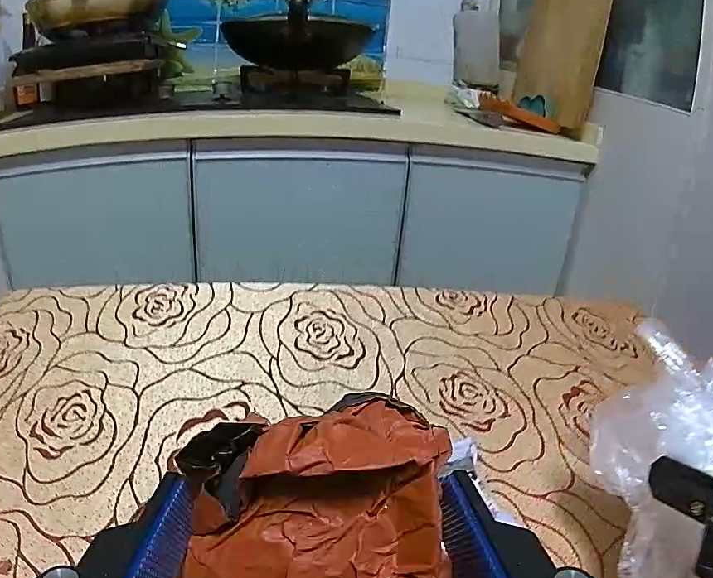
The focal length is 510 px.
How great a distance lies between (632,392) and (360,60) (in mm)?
1251

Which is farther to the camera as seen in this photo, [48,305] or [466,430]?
[48,305]

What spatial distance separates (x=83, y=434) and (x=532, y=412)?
29.0cm

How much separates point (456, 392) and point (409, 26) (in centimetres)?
122.3

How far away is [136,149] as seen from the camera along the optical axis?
0.75 meters

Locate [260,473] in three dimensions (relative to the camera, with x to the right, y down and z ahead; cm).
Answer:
(-2.1, 4.1, 10.9)

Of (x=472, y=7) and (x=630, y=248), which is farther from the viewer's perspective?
(x=472, y=7)

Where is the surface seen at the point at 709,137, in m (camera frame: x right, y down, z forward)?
(0.562, -0.259, 0.648)

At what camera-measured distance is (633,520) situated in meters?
0.18

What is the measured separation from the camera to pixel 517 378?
36.4 cm

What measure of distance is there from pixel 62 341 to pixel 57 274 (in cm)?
55.0

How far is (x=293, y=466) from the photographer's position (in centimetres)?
10.9

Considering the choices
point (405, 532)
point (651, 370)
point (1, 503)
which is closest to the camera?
point (405, 532)

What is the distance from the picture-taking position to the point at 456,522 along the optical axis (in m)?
0.10

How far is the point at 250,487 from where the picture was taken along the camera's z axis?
0.11 meters

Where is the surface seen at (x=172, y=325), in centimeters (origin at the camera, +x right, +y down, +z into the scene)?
(-14.4, 2.6, 38.3)

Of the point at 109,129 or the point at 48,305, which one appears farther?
the point at 109,129

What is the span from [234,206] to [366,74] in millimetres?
667

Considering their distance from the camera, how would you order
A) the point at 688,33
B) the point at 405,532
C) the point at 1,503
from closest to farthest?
the point at 405,532 → the point at 1,503 → the point at 688,33

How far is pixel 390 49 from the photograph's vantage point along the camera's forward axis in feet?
4.23

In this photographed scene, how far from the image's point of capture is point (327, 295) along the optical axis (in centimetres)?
44.4

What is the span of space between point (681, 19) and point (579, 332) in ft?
2.12

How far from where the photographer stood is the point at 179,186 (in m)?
0.80
